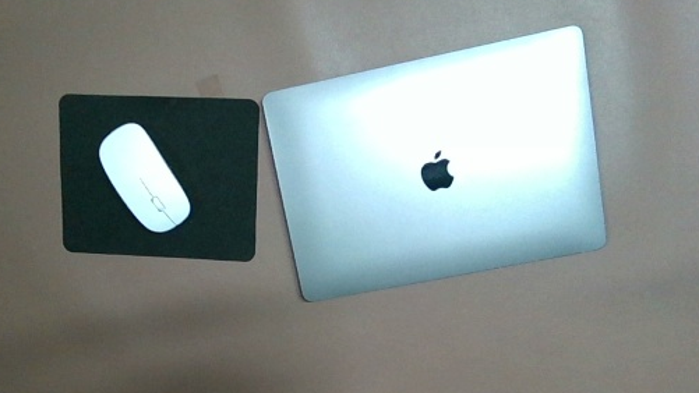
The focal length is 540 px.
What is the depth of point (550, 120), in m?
0.509
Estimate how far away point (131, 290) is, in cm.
57.7
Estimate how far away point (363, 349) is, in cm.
56.8
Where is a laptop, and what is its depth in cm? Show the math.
Position in the image: (448, 165)
Edges: (282, 197), (593, 135)
Apparent span = sqrt((593 - 282)^2 + (197 - 135)^2) = 317 px
Actual span ≈ 30.2 cm
Depth = focal length * actual span / apparent span = 540 * 30.2 / 317 = 51.4 cm
